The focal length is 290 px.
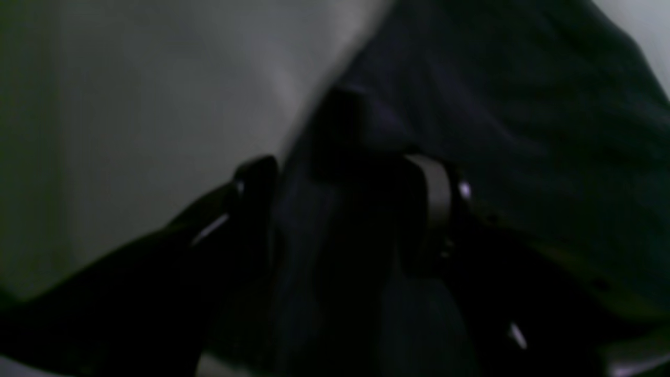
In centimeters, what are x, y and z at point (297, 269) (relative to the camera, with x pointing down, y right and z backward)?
(3.1, -1.7, -11.2)

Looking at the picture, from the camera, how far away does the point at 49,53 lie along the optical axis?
103 millimetres

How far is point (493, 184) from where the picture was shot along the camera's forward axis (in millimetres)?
133

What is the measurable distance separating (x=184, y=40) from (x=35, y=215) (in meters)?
0.085

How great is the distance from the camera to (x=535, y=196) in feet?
0.451

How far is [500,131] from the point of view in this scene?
0.136 metres

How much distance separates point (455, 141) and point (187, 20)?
0.409 ft

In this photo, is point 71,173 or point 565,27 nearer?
point 71,173

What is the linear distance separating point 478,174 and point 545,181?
0.124 feet

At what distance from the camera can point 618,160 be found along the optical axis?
5.86 inches

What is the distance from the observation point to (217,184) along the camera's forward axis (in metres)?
0.115

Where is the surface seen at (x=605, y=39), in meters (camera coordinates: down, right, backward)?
(-0.083, 0.143, -0.151)

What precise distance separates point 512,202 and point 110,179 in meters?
0.171

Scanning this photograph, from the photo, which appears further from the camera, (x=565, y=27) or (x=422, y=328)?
(x=565, y=27)

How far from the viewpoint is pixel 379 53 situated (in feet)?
0.414

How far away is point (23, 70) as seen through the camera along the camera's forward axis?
0.101m

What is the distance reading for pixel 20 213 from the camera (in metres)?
0.100

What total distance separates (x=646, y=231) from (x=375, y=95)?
16.5 centimetres

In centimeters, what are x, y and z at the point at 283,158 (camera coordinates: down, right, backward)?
(-1.4, -2.3, -11.7)
